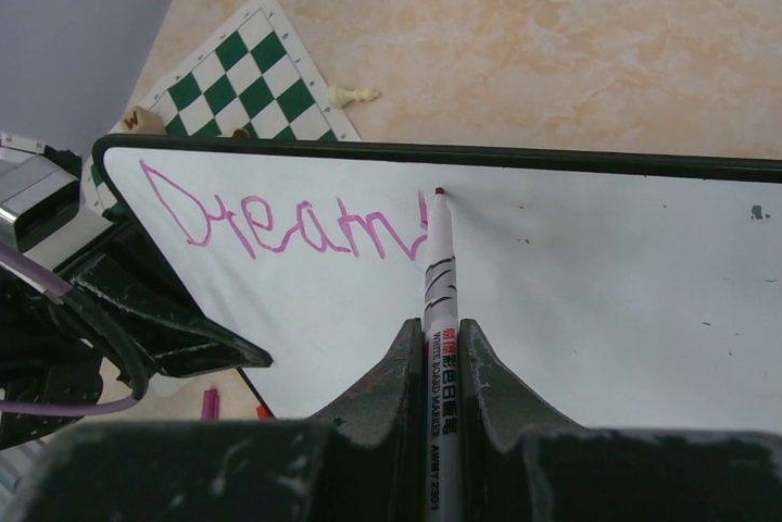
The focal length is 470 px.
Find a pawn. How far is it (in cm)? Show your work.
Pixel: (341, 95)
Opposite edges: (328, 95), (369, 101)
Apparent span = √((369 - 328)² + (101 - 95)²) = 41 px
Real span ≈ 4.2 cm
Distance = focal length · real span / apparent span = 470 · 4.2 / 41 = 48.1 cm
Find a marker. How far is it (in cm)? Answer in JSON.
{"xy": [440, 296], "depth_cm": 13.6}
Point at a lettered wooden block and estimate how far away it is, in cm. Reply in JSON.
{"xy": [142, 122], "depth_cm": 51.5}
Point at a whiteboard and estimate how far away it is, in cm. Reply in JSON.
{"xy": [680, 301], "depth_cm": 17.2}
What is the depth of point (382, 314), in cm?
23.9
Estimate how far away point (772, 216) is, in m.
0.139
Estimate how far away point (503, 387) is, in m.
0.089
